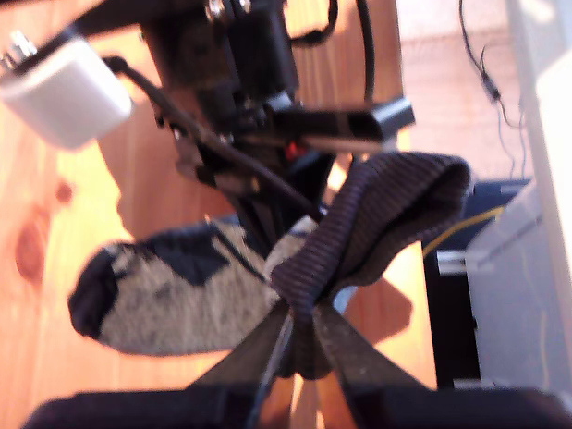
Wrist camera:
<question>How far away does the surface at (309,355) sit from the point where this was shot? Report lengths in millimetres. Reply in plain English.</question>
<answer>The estimated depth of the surface at (309,355) from the camera is 117 mm.</answer>
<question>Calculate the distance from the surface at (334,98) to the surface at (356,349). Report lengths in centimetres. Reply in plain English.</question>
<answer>The segment joining the surface at (334,98) and the surface at (356,349) has a length of 20.9 cm.</answer>
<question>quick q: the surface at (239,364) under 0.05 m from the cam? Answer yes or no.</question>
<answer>no</answer>
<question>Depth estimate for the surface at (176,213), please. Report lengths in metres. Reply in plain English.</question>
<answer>From the viewpoint of this photo, the surface at (176,213) is 0.263 m away.</answer>
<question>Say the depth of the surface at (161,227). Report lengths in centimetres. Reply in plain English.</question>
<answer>The surface at (161,227) appears at a camera distance of 26.2 cm.</answer>
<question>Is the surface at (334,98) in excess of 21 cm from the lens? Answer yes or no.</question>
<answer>yes</answer>
